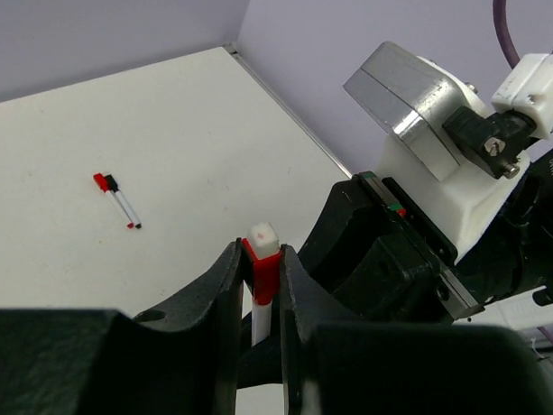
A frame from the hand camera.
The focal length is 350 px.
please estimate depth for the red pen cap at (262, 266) 0.129m
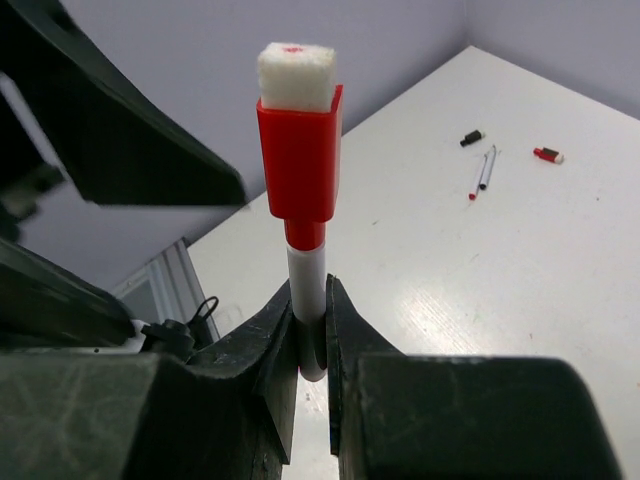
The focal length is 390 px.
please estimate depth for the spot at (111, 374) 0.034m
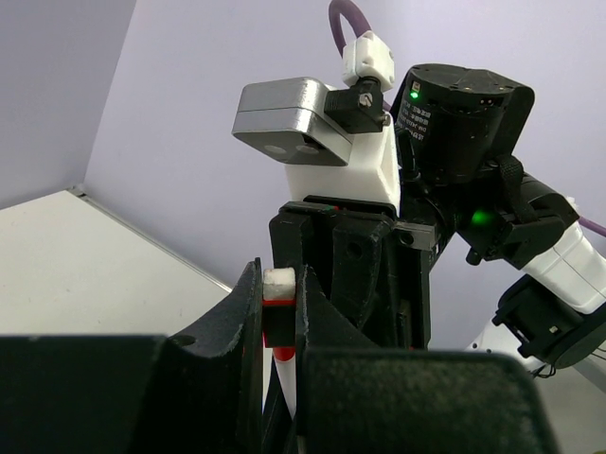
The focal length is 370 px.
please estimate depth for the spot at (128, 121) 0.767m
